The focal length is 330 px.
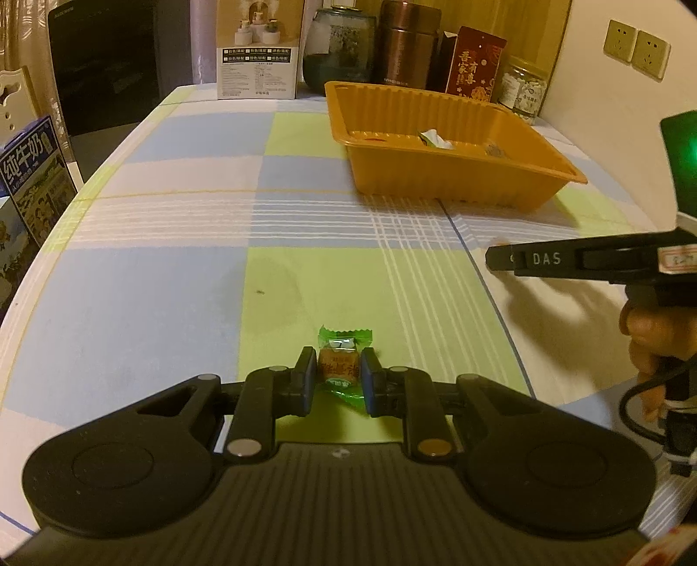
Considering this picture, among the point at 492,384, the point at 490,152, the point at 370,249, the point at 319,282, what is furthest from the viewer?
the point at 490,152

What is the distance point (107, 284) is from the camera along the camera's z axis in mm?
193

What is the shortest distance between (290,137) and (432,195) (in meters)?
0.189

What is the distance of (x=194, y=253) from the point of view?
224mm

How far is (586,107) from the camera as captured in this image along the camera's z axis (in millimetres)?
493

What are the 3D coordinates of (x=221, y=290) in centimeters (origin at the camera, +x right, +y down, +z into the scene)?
(-7.8, 1.0, 20.3)

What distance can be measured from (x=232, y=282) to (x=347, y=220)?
111 mm

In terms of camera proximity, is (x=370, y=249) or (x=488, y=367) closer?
(x=488, y=367)

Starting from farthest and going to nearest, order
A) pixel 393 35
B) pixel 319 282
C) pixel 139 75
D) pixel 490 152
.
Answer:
pixel 139 75 > pixel 393 35 > pixel 490 152 > pixel 319 282

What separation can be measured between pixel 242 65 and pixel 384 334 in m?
0.470

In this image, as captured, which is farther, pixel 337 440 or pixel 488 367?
pixel 488 367

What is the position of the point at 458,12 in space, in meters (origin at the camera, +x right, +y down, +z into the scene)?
(0.240, -0.536, 0.467)

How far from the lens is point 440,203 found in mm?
308

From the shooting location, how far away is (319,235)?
25.0 centimetres

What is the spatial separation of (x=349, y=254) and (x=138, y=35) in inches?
27.93

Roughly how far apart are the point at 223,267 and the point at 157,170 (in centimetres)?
17.8

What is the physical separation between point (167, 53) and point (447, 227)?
2.441 ft

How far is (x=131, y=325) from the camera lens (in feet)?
0.574

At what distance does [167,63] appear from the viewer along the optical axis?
0.564 metres

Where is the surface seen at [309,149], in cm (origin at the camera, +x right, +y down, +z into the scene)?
(-3.6, -14.4, 35.1)

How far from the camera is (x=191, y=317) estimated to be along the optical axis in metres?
0.186

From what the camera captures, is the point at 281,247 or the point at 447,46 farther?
the point at 447,46

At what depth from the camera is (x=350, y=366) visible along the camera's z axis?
0.497ft
